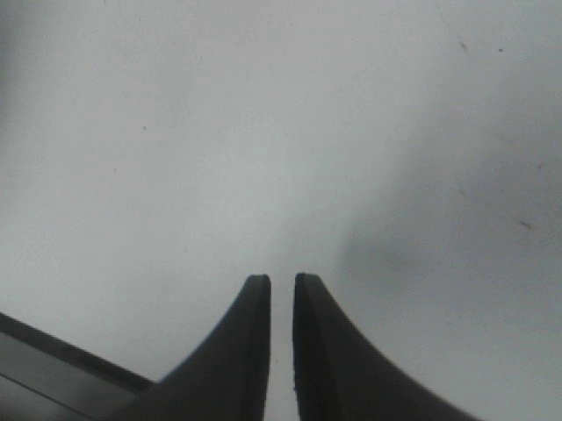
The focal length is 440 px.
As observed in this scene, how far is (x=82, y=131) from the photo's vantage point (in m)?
0.226

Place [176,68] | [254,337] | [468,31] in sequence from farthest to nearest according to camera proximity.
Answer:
[176,68] → [468,31] → [254,337]

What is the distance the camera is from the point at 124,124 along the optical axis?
0.726 feet

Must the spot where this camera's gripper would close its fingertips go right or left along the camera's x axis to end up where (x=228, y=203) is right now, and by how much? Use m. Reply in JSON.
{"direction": "left", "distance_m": 0.026}

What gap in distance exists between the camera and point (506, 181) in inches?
7.50

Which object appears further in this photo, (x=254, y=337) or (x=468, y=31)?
(x=468, y=31)

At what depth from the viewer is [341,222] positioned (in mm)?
205

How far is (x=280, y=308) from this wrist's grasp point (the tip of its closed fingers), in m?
0.095

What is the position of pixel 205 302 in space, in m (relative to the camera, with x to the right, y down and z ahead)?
(-0.038, 0.054, 0.220)

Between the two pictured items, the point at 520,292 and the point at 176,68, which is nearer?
the point at 520,292

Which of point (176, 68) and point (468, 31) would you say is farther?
point (176, 68)

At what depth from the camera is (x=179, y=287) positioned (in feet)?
0.727

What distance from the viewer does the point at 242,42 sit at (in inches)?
8.19

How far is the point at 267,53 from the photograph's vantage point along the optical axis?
206mm

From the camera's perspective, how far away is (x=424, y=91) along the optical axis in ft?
0.638

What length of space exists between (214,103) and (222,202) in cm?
4.8

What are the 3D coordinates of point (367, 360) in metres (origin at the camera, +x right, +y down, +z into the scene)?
(0.015, 0.029, 0.077)

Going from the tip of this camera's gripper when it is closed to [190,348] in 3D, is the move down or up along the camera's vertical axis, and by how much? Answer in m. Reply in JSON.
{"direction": "down", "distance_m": 0.047}

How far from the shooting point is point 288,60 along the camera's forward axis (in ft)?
0.671

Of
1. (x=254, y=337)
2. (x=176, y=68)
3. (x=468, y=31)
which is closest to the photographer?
(x=254, y=337)

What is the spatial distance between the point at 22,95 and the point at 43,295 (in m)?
0.106

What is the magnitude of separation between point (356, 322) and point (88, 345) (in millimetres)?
140

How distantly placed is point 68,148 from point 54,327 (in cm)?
9.6

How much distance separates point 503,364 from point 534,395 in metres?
0.019

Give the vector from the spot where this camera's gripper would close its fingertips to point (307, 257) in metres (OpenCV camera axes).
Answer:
(0.013, -0.001, 0.088)

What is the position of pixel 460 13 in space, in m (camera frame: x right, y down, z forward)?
(0.077, -0.078, 0.190)

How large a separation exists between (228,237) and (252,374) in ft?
0.472
